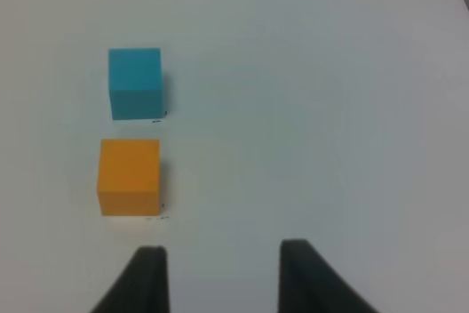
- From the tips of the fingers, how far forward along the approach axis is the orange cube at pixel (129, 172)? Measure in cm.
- 22.6 cm.
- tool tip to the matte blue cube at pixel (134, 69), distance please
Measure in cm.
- 30.9 cm.
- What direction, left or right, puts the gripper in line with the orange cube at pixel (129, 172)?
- Left.
